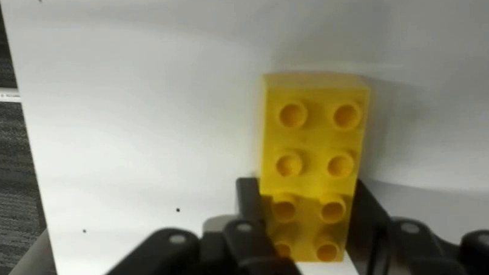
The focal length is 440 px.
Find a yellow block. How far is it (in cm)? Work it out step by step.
Pixel: (315, 101)
Edges: (261, 164), (357, 168)
Size in the image = √((357 − 261)² + (168 − 164)²) = 96 px
Physical size ≈ 3.0 cm
Distance = focal length × physical size / size in the image = 440 × 3.0 / 96 = 13.8 cm
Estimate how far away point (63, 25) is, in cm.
15.9
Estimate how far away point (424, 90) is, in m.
0.150
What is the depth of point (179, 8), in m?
0.150
